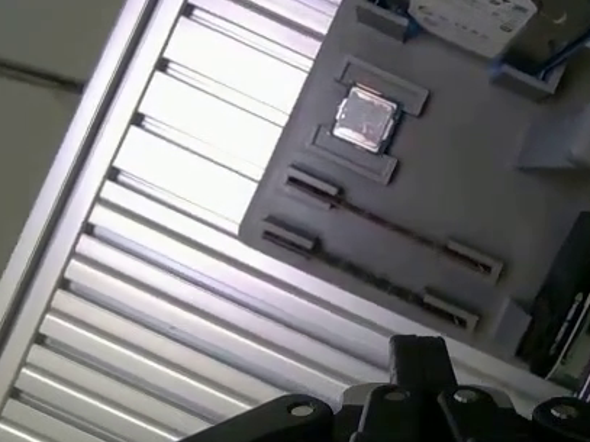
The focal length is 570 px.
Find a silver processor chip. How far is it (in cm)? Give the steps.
Position in the image: (366, 119)
Opposite edges: (340, 107), (391, 131)
Size in the image = sqrt((391 - 340)**2 + (131 - 107)**2) = 56 px
True size ~ 3.5 cm
Depth = focal length * true size / size in the image = 570 * 3.5 / 56 = 35.6 cm
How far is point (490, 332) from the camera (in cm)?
36.6
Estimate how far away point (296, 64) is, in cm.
37.2
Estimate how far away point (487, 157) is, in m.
0.365
